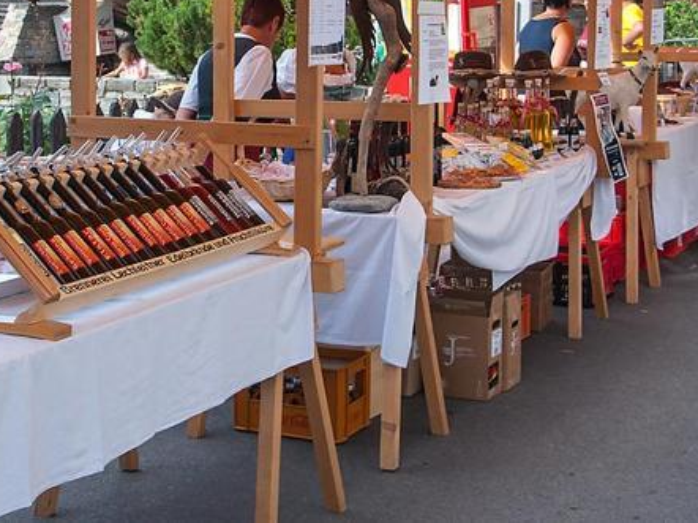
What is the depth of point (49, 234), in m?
3.238
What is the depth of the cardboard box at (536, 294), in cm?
697.5
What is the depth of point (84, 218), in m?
3.354
